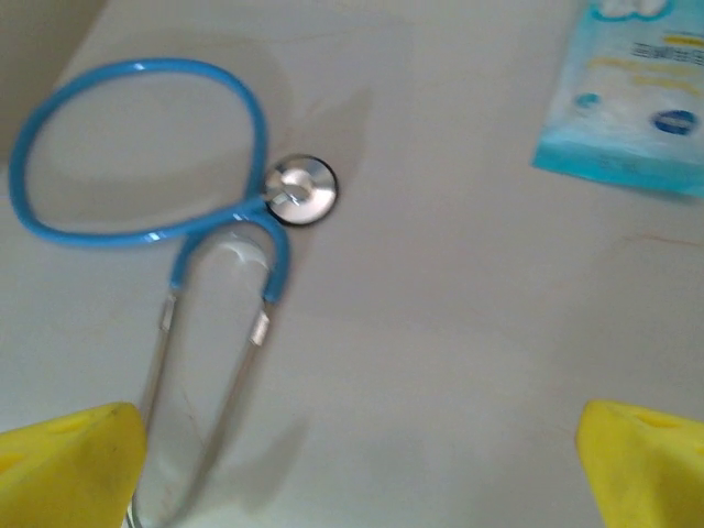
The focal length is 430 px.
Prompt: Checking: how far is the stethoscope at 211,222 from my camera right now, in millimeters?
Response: around 251 mm

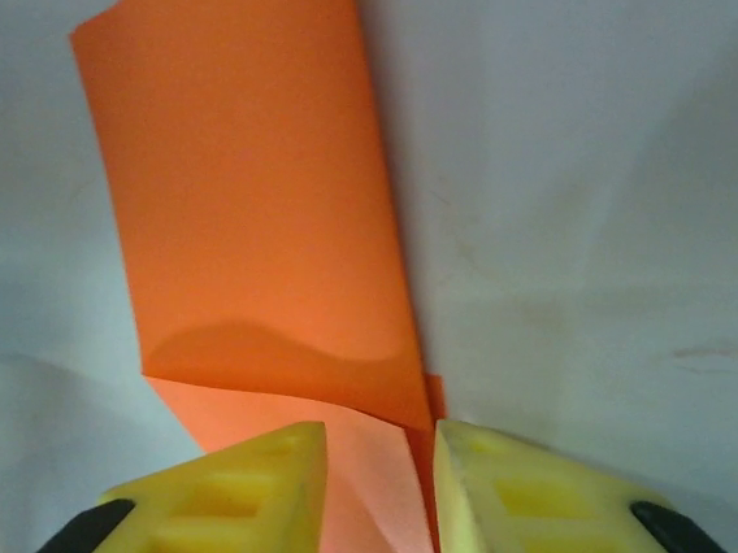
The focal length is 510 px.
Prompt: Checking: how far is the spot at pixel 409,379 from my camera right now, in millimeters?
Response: around 106 mm

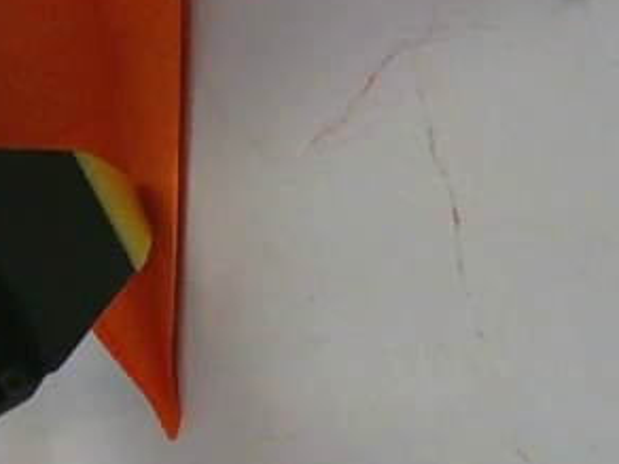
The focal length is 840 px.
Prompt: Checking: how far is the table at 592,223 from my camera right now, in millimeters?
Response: around 140 mm

